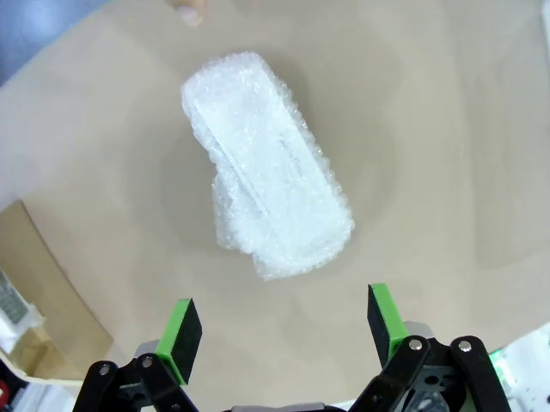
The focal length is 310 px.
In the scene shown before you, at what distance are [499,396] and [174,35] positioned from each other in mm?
303

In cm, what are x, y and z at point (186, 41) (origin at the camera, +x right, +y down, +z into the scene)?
(-7.6, -14.4, 23.0)

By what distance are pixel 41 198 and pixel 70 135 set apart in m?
0.10

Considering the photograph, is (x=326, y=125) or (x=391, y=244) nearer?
(x=326, y=125)

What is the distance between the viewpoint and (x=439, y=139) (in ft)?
0.84

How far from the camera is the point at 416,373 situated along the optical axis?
0.265 feet

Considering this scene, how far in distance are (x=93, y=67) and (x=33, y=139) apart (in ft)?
0.38

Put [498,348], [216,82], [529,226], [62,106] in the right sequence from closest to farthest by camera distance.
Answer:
[216,82] → [62,106] → [529,226] → [498,348]

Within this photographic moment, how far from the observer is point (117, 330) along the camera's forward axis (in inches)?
14.79

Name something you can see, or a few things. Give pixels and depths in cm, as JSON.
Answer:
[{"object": "wrapped clock", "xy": [271, 202], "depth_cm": 19.6}]

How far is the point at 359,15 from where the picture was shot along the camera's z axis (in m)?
0.22

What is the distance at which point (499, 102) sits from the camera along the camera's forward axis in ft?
0.78

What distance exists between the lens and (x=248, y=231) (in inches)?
8.31

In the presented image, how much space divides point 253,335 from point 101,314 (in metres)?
0.21

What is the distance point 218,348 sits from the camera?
1.235ft

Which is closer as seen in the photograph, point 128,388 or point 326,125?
point 128,388

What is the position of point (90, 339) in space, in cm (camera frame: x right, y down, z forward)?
(-25.2, 17.4, 34.4)

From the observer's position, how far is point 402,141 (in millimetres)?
261
